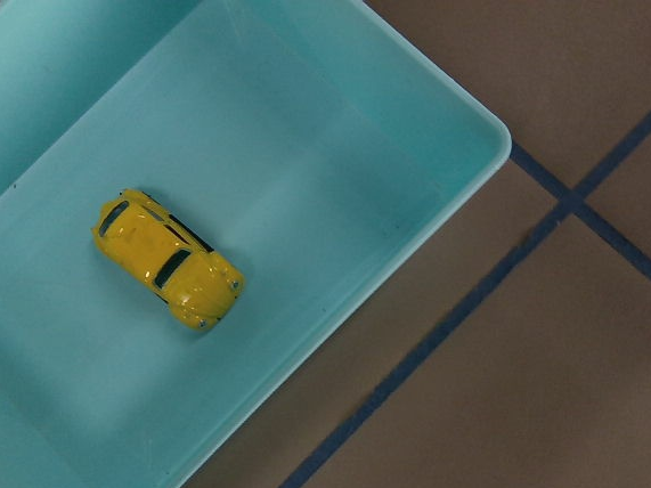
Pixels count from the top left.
estimated depth of the car at (137, 233)	317 mm
